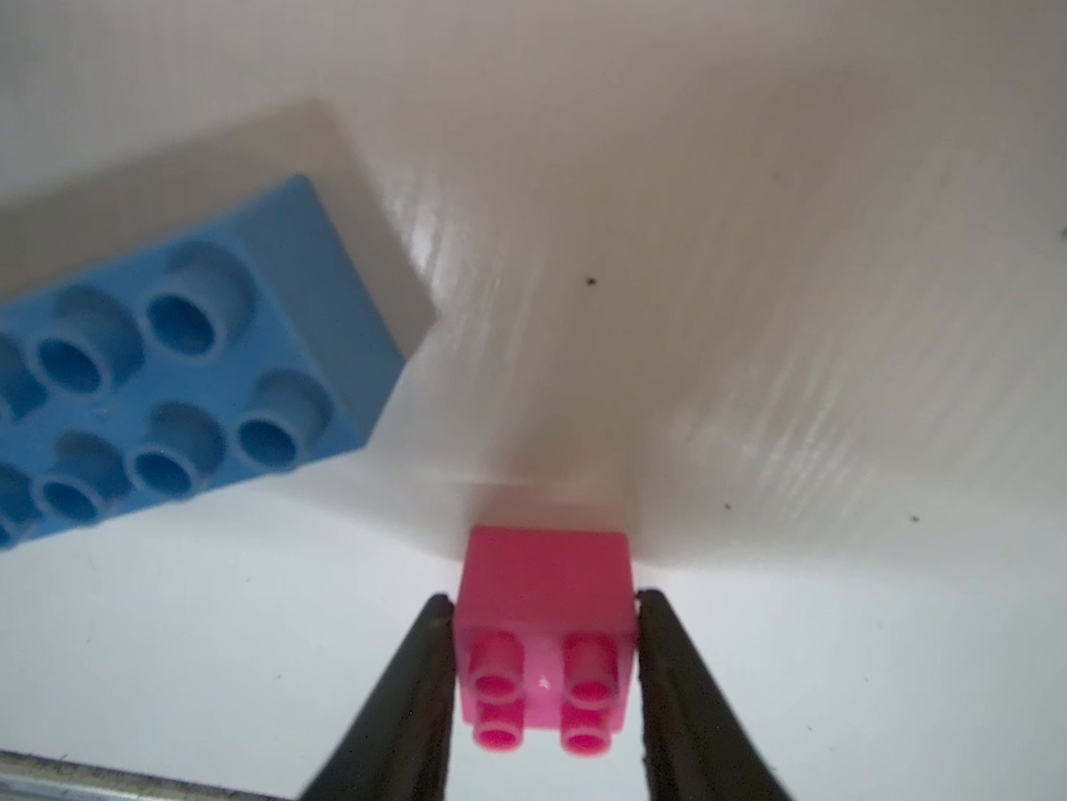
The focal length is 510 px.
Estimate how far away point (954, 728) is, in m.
0.133
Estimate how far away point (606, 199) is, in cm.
7.4
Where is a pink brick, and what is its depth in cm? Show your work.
Position in the image: (549, 568)
Opposite edges: (456, 636), (636, 646)
Size in pixels = √((636 − 456)² + (646 − 636)²) = 180 px
Real size ≈ 3.0 cm
Distance = focal length × real size ÷ size in pixels = 510 × 3.0 ÷ 180 = 8.5 cm
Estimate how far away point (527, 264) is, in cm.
7.8
